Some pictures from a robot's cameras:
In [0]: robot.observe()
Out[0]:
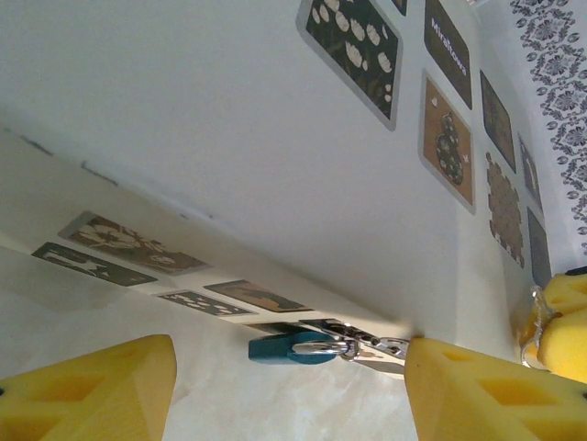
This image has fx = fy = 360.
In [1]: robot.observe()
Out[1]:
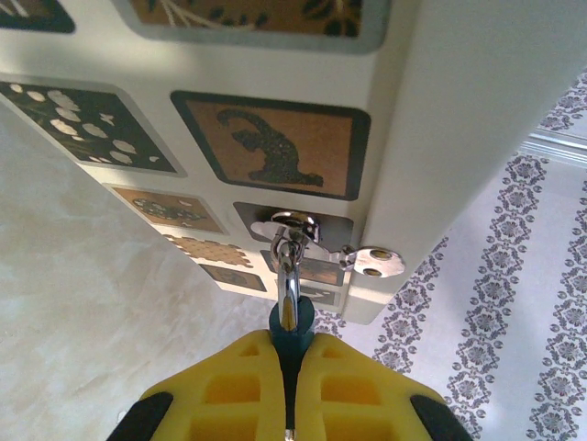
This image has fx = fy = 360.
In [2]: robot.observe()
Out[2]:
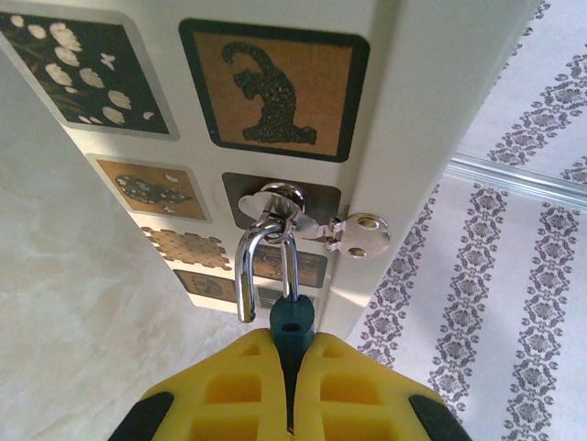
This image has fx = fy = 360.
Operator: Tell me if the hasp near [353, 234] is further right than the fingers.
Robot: Yes.
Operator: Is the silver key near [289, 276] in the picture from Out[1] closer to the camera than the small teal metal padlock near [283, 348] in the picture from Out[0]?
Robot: Yes.
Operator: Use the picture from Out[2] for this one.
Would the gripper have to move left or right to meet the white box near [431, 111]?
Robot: right
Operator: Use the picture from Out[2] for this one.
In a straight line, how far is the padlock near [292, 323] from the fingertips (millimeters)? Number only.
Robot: 15
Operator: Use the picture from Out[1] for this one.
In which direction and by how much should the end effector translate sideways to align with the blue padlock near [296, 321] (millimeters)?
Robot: 1 right
